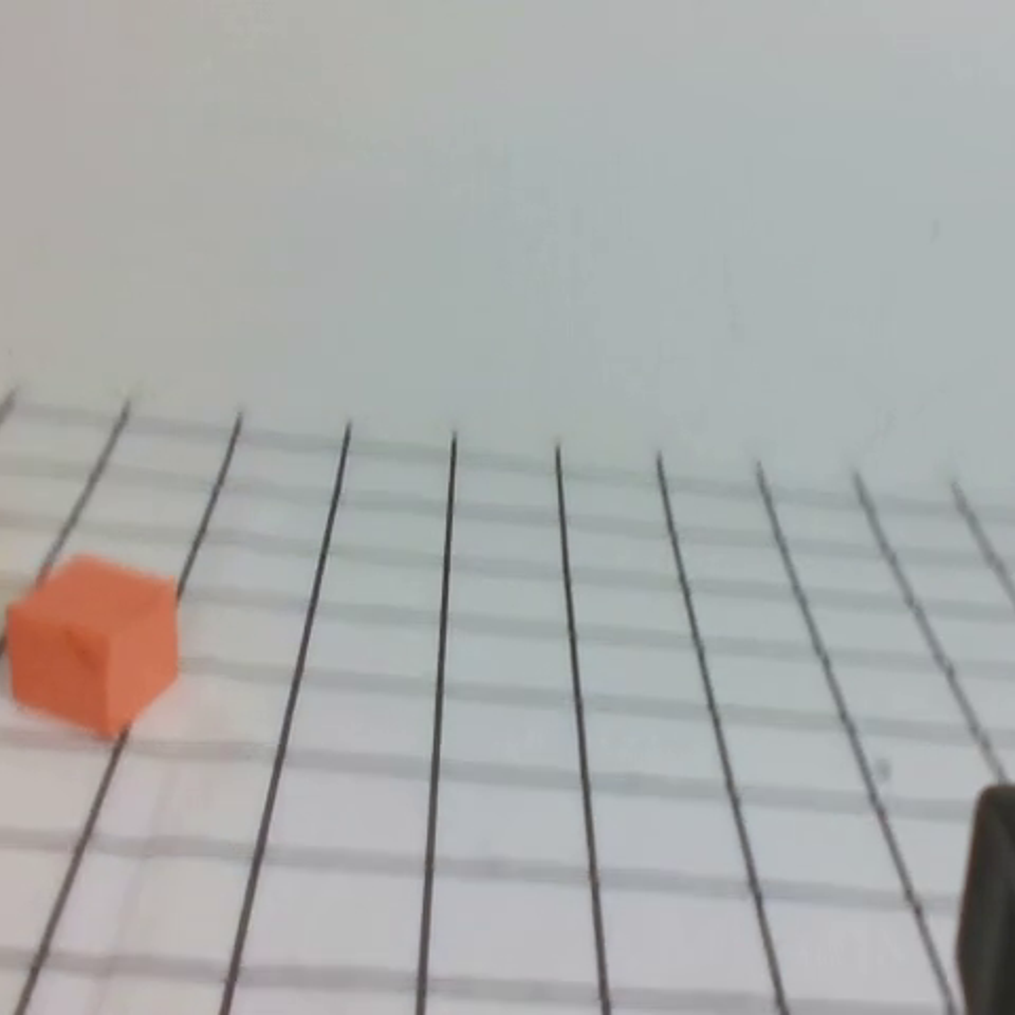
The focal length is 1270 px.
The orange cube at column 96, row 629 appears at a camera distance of 36.0cm.
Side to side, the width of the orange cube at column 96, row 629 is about 5.1cm.
